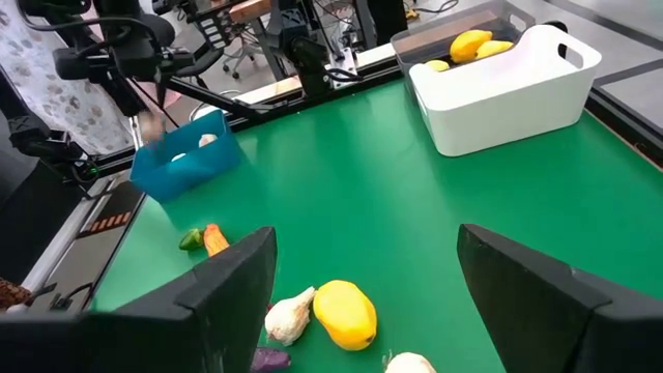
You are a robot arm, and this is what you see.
[INFO] forward end effector travel left to the carrot near (214, 241) (millimetres): 288
[INFO] wrist-cam gripper alignment to the carrot near (214, 241) (millimetres): left by 162, down by 168
